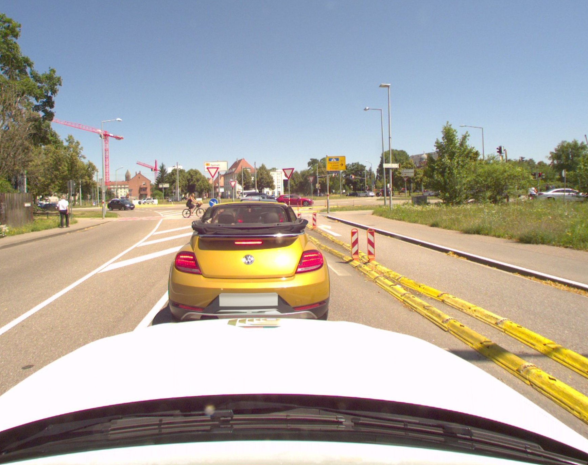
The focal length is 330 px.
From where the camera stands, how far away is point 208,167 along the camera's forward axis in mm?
20515

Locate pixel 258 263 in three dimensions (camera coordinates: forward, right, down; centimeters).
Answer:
(339, -39, 30)

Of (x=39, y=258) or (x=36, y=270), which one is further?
(x=39, y=258)

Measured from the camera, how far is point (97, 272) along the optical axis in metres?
6.56

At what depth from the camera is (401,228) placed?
45.1 feet

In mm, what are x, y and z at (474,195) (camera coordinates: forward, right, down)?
(26007, 12915, -2835)

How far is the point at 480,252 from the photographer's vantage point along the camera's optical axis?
27.6 feet

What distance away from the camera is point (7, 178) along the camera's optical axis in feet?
52.0

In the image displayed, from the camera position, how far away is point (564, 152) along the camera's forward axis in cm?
8031

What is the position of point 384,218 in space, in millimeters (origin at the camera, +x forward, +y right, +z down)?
(18406, 4621, -838)

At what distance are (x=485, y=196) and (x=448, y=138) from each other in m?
4.58

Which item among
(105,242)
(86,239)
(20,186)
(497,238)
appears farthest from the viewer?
(20,186)

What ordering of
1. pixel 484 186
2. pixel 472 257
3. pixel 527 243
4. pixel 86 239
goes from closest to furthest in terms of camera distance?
1. pixel 472 257
2. pixel 527 243
3. pixel 86 239
4. pixel 484 186

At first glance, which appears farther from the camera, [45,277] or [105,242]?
[105,242]

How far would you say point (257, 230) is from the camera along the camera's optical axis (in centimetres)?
373

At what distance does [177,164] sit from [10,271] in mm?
64904

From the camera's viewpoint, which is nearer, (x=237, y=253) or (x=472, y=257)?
(x=237, y=253)

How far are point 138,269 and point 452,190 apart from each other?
2284 cm

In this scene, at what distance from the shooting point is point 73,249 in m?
9.99

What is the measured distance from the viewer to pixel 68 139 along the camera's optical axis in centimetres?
3222

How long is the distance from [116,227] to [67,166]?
67.5 feet

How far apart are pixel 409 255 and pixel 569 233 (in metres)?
3.87

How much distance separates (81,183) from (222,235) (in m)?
38.0
